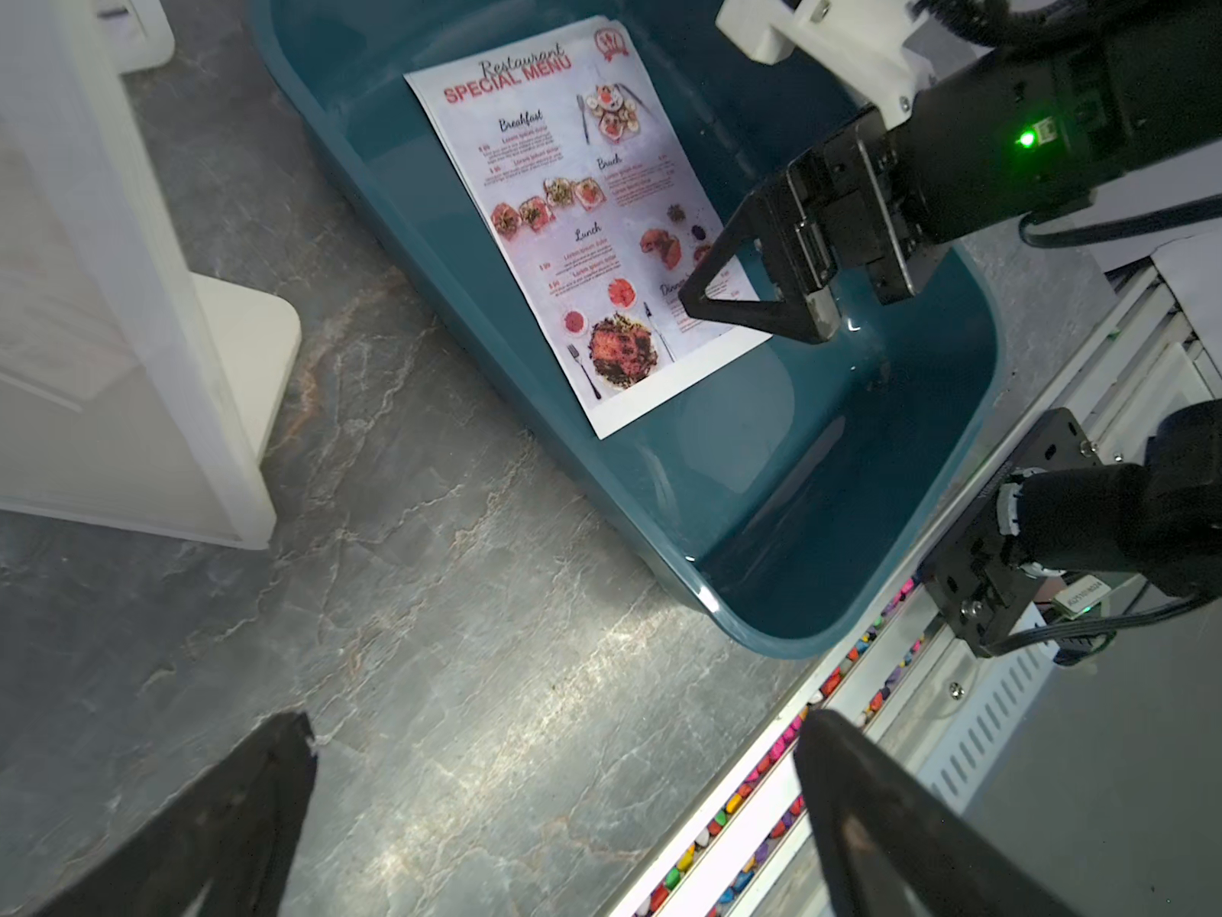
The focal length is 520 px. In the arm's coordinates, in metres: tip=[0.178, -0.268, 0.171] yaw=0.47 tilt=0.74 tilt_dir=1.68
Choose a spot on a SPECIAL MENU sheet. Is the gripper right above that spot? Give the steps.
SPECIAL MENU sheet: at (554, 131)
Spot straight below the gripper: (439, 638)
Gap right in the picture ≈ 0.052 m
Gap up in the picture ≈ 0.262 m
Picture right, in the arm's axes = (cos(yaw), sin(yaw)) = (cos(0.47), sin(0.47)) = (0.892, 0.453)
Picture up, in the arm's axes = (-sin(yaw), cos(yaw)) = (-0.453, 0.892)
Move = gap right × picture right + gap up × picture up = 0.052 × (0.892, 0.453) + 0.262 × (-0.453, 0.892) = (-0.072, 0.257) m
Goal = tip + move = (0.178, -0.268) + (-0.072, 0.257) = (0.106, -0.011) m
Length of the move = √((-0.072)² + 0.257²) = 0.267 m
Lined up (within 0.02 m)? 0.267 ≥ 0.02, so no
